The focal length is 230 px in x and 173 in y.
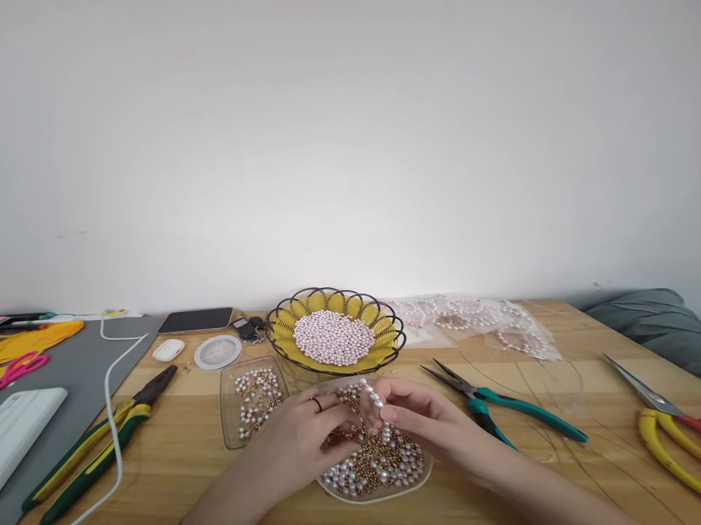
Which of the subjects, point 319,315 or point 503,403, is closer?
point 503,403

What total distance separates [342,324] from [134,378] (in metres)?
0.379

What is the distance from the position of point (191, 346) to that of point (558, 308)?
703 millimetres

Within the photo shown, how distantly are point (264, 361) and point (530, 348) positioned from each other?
0.423 meters

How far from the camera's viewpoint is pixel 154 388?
0.271 meters

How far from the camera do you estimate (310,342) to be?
0.381 meters

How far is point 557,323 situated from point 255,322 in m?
0.533

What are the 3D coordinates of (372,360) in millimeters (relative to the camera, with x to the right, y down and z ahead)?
(27, 188, 347)

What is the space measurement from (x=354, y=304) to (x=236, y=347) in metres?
0.242

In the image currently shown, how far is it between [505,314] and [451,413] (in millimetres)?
321

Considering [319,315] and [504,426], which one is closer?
[504,426]

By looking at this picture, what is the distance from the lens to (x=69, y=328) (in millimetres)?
344

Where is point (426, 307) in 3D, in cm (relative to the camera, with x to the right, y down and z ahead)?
(13.7, 11.6, 49.2)

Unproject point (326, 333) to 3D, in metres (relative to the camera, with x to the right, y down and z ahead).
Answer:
(-0.043, 0.168, 0.403)

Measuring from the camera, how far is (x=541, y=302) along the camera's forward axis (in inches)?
22.61

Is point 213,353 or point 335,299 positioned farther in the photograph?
point 335,299

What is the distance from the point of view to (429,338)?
1.448 ft

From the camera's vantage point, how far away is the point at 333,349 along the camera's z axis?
1.224 ft

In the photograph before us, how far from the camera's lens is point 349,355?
0.365 metres

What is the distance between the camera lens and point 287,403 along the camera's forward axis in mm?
258

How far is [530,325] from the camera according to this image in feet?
1.579
